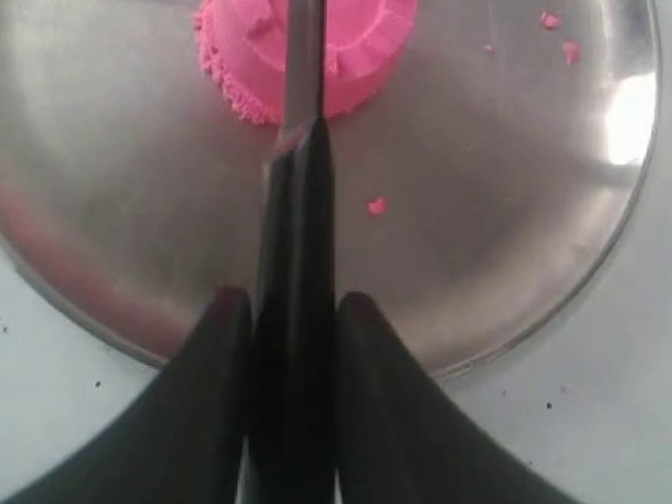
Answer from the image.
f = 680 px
The knife at pixel 305,19 vs the surface at 7,98, which is nearer the lens? the knife at pixel 305,19
Please verify whether the lens is less than 20 cm from the surface at 392,381. yes
Guess how far the surface at 243,308 is from the lens. Answer in centimetres. 11.4 cm
The surface at 477,278 closer than 60 cm to the lens? yes
how far apart the knife at pixel 305,19 and the surface at 7,98
Answer in centimetres. 12.8 cm
The surface at 477,278 from the surface at 392,381, distance? Answer in centimetres. 15.6 cm
Range to the surface at 439,423? Answer in centimetres. 8.3 cm
